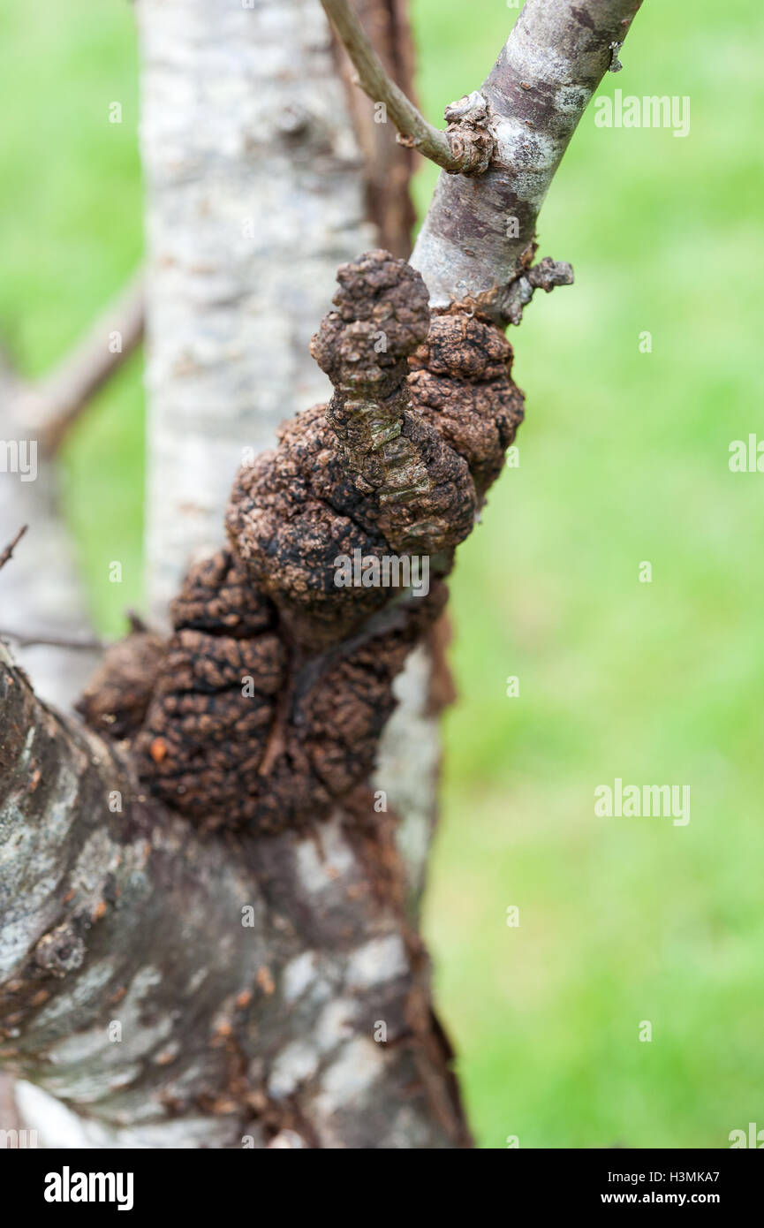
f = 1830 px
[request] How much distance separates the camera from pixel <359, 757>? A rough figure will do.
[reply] around 50cm
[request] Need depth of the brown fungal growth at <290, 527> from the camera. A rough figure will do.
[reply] around 44cm
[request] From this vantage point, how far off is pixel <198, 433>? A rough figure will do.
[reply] around 57cm
